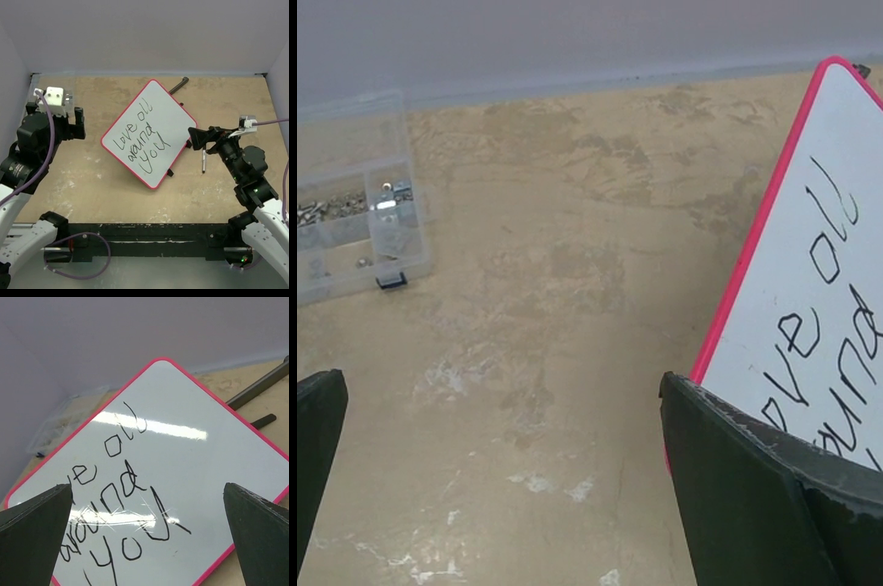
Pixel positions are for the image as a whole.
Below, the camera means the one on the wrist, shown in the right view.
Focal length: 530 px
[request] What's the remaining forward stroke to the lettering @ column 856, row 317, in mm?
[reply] For the fingertips to be even with the lettering @ column 856, row 317, the arm must advance 147 mm.
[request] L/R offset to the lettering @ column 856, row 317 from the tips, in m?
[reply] The sideways correction needed to align the end effector with the lettering @ column 856, row 317 is 0.236 m to the right.
